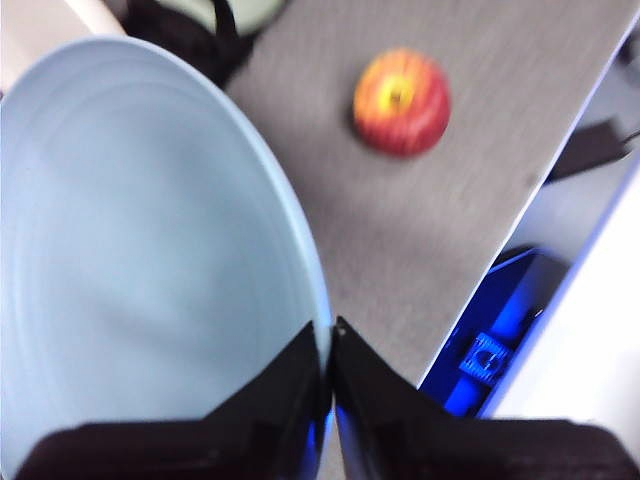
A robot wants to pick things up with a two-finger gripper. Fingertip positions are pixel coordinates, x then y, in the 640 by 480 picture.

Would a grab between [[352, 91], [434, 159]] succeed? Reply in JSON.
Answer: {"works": true}

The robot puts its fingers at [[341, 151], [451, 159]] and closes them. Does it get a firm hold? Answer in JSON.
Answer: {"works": false, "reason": "slips"}

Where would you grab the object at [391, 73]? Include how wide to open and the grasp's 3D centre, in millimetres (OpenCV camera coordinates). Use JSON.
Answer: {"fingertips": [[344, 115], [458, 114]], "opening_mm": 90, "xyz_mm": [58, -100, 362]}

